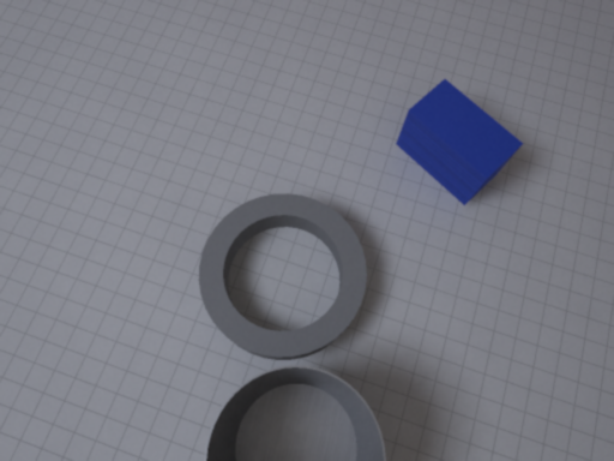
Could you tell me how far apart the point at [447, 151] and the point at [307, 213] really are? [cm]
10.1 cm
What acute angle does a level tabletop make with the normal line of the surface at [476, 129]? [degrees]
90°
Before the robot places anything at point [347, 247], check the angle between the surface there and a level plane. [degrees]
0°
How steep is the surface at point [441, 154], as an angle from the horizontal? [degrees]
90°
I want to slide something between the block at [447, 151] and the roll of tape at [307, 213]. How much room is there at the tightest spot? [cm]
7.8 cm
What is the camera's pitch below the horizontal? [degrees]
71°
